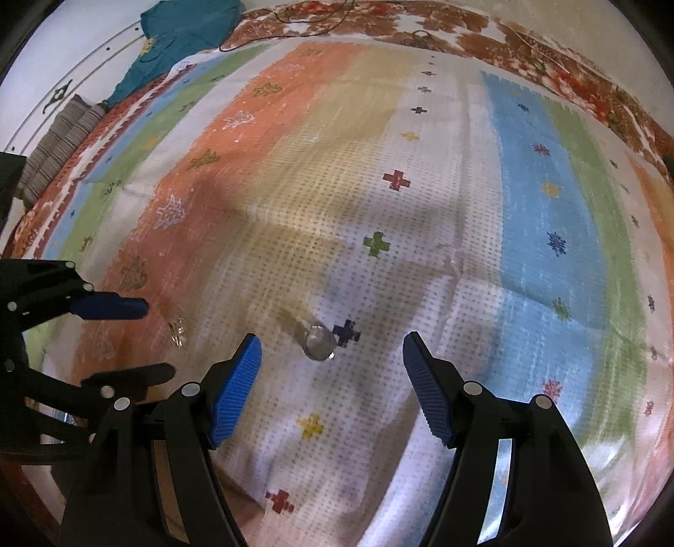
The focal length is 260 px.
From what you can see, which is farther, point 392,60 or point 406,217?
point 392,60

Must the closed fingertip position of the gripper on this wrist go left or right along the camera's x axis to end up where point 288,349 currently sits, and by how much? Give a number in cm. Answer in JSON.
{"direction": "left", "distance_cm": 2.9}

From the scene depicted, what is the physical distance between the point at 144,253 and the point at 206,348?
0.115 metres

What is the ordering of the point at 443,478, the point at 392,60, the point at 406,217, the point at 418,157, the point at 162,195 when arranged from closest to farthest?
the point at 443,478 → the point at 406,217 → the point at 418,157 → the point at 162,195 → the point at 392,60

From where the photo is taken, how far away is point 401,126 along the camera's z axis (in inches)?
8.14

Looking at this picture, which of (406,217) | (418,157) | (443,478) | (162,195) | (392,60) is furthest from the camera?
(392,60)

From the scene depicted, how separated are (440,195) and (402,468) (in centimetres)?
17.9

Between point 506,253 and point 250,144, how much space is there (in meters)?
0.240

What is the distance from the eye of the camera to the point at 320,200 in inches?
7.02

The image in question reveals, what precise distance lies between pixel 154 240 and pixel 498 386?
0.283 m

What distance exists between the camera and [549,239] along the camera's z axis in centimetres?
15.1

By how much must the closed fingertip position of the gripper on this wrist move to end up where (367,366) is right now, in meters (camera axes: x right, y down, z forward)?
(0.015, 0.013, 0.005)

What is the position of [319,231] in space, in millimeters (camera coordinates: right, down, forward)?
(-11, -29, 169)

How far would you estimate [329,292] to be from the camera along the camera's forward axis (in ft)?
0.501

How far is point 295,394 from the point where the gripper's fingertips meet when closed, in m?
0.038

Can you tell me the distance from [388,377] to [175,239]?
0.193 metres

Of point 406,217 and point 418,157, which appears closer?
point 406,217

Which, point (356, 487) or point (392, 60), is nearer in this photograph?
point (356, 487)

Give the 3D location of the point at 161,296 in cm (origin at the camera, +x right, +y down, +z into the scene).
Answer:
(-13.5, 1.6, 16.8)

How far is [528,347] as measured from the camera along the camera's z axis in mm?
125

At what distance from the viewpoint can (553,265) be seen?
14.3 centimetres

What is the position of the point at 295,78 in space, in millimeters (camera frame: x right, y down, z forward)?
(-55, -263, 269)

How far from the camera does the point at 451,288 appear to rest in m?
0.144

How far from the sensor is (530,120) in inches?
8.47

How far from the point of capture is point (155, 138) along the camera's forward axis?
25.9 cm

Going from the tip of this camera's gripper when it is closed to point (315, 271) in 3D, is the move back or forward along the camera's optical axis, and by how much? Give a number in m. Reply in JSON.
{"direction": "forward", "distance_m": 0.029}

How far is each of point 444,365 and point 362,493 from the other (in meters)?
0.091
